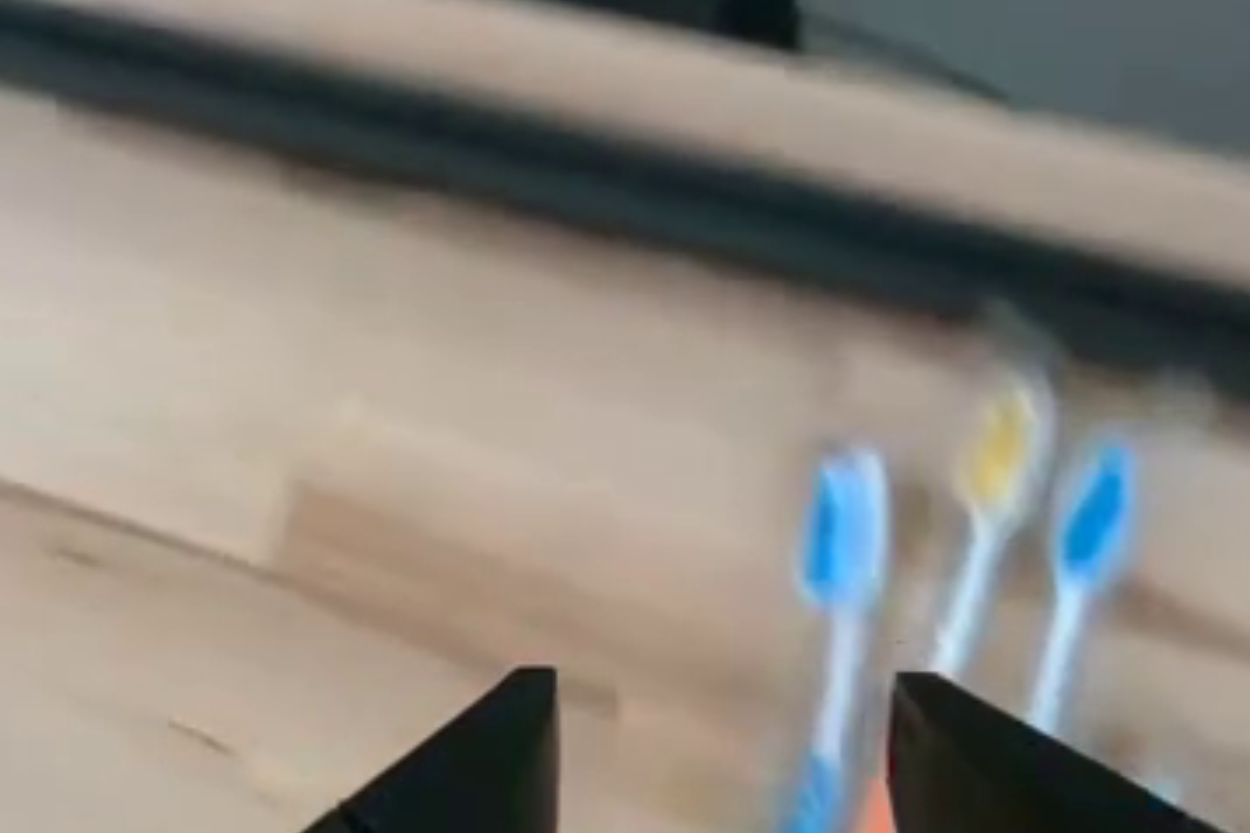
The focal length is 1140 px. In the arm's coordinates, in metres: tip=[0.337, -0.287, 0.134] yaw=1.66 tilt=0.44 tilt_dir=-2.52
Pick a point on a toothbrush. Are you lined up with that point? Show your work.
Toothbrush: at (845, 533)
Spot straight below the gripper: (818, 616)
Offset right in the picture ≈ 0.006 m
Offset up in the picture ≈ 0.018 m
Picture right, in the arm's axes = (cos(yaw), sin(yaw)) = (cos(1.66), sin(1.66)) = (-0.089, 0.996)
Picture up, in the arm's axes = (-sin(yaw), cos(yaw)) = (-0.996, -0.089)
Move = offset right · picture right + offset up · picture up = 0.006 · (-0.089, 0.996) + 0.018 · (-0.996, -0.089) = (-0.018, 0.004) m
Target = tip + move = (0.337, -0.287) + (-0.018, 0.004) = (0.319, -0.283) m
Distance to move = √((-0.018)² + 0.004²) = 0.018 m
Lined up (within 0.02 m)? 0.018 < 0.02, so yes
